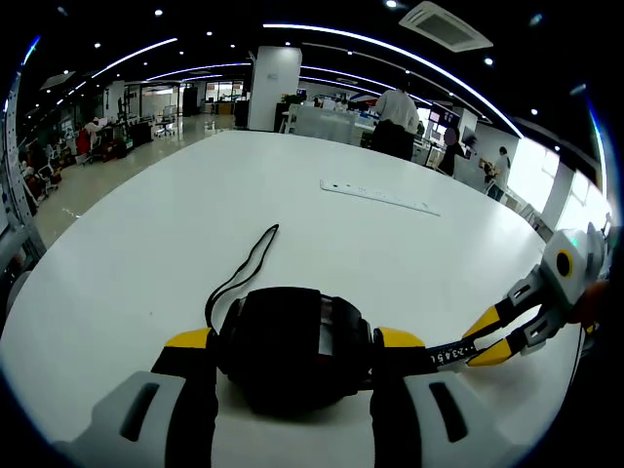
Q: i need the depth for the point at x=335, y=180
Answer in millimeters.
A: Around 450 millimeters
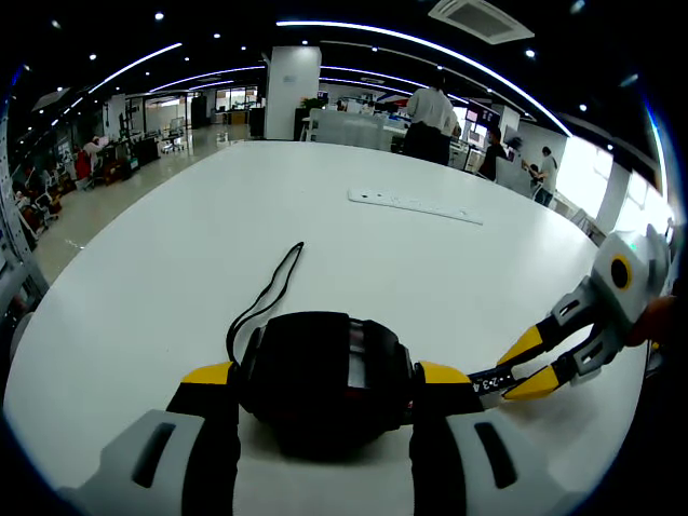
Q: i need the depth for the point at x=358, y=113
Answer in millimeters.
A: Around 1373 millimeters
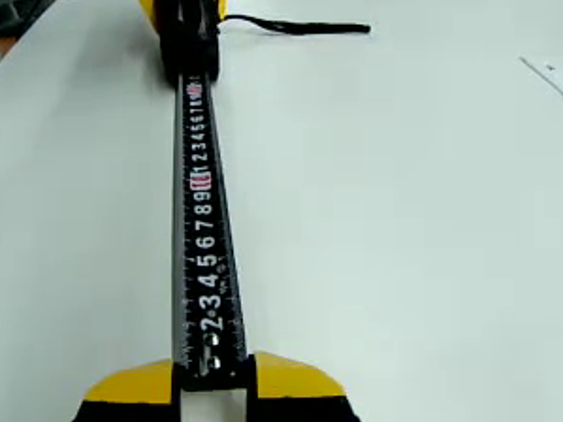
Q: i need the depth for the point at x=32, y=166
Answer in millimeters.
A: Around 229 millimeters
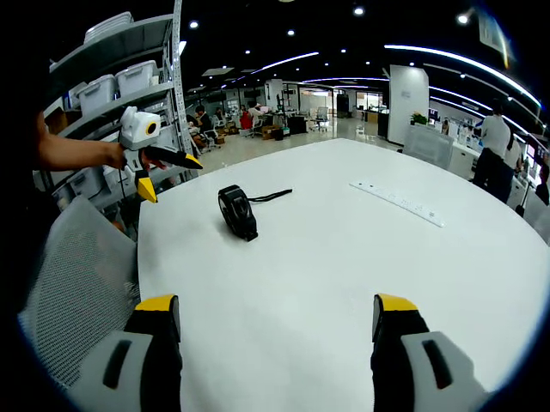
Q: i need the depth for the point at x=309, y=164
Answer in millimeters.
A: Around 653 millimeters
